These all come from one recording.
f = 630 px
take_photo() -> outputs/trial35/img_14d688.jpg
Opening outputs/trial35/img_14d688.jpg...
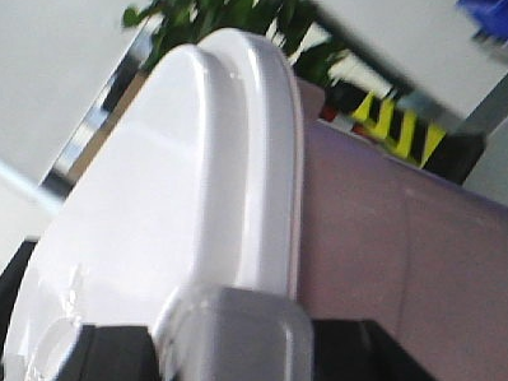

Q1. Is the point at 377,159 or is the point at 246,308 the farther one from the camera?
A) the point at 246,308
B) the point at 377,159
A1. B

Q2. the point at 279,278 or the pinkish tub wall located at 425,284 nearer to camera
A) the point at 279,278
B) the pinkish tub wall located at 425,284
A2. A

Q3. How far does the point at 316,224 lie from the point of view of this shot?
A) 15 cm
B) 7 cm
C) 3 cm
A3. A

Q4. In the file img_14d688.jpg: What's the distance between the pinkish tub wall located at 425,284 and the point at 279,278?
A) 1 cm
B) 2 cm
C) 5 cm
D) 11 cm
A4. C

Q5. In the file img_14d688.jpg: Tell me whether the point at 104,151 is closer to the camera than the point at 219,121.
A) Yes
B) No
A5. B

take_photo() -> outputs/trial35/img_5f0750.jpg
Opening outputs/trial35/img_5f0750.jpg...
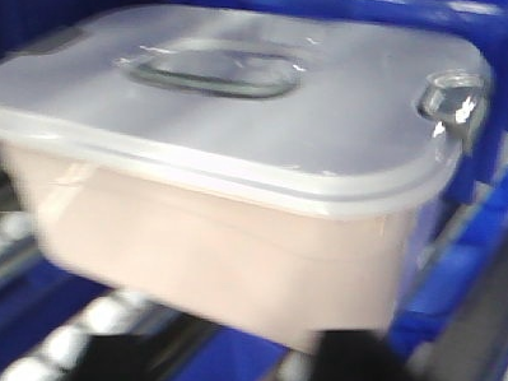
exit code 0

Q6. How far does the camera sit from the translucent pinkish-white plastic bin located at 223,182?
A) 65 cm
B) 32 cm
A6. B

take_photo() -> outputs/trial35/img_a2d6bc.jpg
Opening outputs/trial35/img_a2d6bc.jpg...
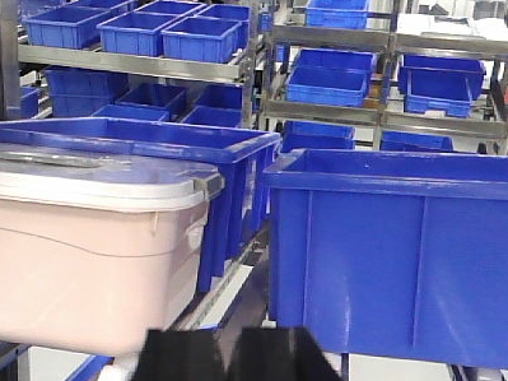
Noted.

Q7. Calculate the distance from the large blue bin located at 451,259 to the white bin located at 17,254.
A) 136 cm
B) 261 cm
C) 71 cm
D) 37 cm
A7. D

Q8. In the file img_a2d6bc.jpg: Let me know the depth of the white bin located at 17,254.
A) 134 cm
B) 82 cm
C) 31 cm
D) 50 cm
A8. D

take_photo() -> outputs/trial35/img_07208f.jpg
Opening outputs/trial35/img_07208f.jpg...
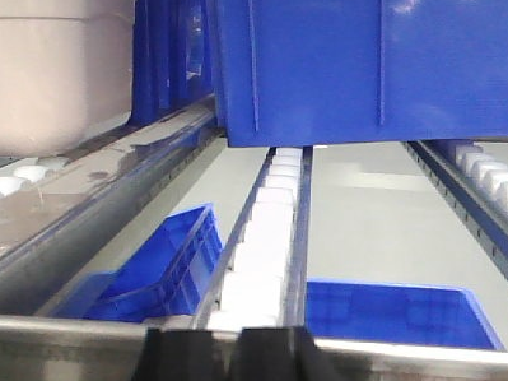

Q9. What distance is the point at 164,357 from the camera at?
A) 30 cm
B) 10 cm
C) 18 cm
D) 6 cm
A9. B

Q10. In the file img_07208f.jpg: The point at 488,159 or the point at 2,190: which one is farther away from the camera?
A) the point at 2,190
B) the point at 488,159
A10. B

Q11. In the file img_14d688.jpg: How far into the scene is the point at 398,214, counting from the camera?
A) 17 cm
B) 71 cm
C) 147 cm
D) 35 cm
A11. A

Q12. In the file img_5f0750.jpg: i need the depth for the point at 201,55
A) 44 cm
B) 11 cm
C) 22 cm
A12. A

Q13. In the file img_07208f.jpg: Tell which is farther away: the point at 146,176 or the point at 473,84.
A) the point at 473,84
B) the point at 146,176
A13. A

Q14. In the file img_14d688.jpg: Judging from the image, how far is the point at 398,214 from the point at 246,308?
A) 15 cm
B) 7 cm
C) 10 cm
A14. B

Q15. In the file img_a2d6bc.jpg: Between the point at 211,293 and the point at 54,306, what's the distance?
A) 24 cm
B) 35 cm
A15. A

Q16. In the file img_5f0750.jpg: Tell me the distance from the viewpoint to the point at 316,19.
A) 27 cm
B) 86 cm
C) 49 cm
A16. C

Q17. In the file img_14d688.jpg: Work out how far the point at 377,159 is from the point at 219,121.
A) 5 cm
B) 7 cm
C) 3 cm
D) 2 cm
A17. A

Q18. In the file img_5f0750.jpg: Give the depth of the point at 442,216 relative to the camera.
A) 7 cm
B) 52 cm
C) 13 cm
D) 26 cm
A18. B

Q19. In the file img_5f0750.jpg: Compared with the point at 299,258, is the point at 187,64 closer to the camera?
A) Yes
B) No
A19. B

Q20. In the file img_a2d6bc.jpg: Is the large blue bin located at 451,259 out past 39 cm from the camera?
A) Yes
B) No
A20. A

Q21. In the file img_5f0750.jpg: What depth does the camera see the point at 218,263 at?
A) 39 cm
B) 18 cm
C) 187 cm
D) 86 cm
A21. A

